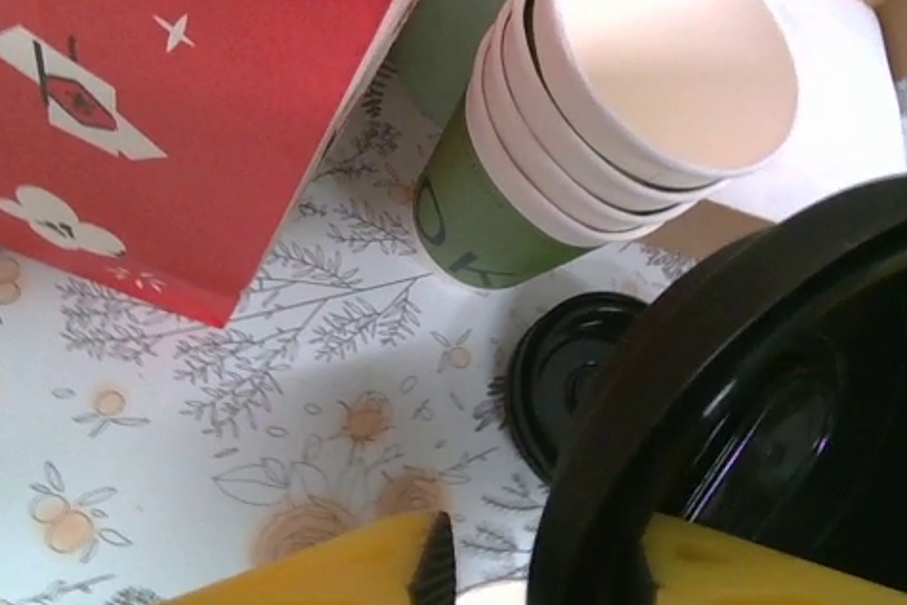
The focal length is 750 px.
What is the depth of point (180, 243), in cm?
20.8
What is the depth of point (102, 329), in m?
0.262
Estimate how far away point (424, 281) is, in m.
0.324
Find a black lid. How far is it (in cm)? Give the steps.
Location: (560, 354)
Edge pixels: (516, 444), (599, 292)
Size in pixels = sqrt((599 - 516)^2 + (444 - 292)^2) = 173 px
Actual size ≈ 7.5 cm
Depth = focal length * actual size / size in pixels = 750 * 7.5 / 173 = 32.5 cm
